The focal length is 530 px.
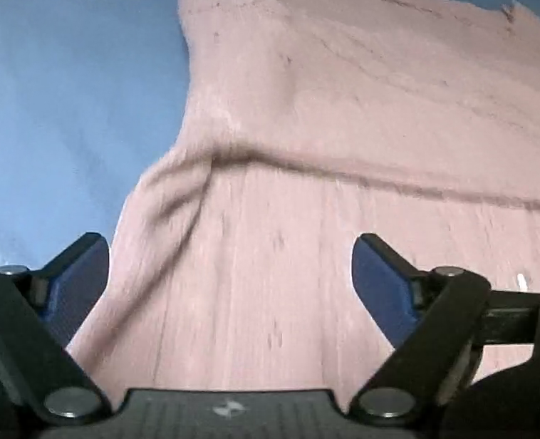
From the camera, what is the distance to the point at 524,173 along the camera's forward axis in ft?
1.015

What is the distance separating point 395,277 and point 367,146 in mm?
184

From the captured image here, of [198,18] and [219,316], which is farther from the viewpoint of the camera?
[198,18]

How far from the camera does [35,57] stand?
11.63 inches

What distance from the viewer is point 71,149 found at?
0.264 metres

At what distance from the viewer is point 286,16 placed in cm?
30.5

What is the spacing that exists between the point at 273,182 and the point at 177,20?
0.142 metres

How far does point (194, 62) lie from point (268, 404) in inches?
10.01

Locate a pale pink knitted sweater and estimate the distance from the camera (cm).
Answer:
(411,115), 31.2 cm

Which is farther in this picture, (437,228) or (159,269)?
(437,228)

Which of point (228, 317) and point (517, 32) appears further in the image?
point (517, 32)

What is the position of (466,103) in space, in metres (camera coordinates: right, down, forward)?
(0.131, -0.072, 0.330)

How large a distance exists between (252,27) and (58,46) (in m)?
0.124

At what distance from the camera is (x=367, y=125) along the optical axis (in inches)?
11.83

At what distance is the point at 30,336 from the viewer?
79 mm

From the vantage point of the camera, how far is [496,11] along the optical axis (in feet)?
1.430

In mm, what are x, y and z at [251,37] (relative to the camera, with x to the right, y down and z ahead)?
(-10, -103, 293)

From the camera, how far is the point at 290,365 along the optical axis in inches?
8.78
